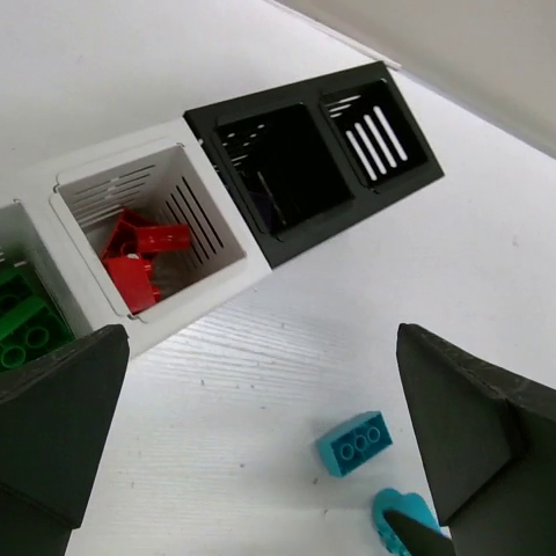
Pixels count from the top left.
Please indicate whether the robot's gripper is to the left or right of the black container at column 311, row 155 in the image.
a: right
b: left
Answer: b
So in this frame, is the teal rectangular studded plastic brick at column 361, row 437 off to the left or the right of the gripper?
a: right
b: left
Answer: a
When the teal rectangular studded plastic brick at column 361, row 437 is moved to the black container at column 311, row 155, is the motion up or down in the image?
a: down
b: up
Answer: b
